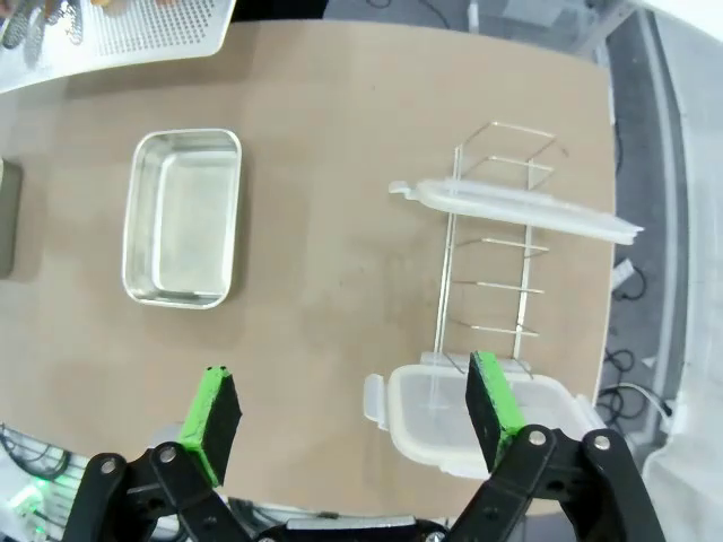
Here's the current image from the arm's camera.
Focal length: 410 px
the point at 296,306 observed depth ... 17.5 in
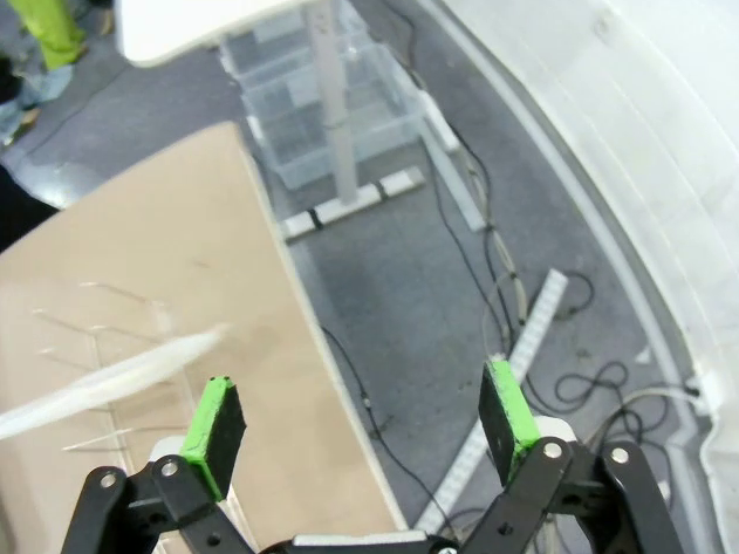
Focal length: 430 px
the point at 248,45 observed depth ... 64.5 in
